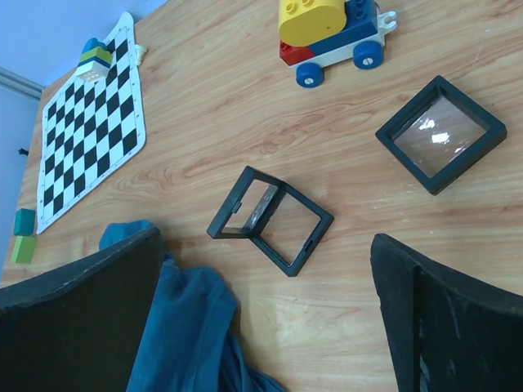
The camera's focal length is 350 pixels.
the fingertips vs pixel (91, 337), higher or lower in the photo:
Higher.
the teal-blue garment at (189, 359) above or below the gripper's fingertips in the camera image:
Below.
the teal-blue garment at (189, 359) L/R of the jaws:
Left.
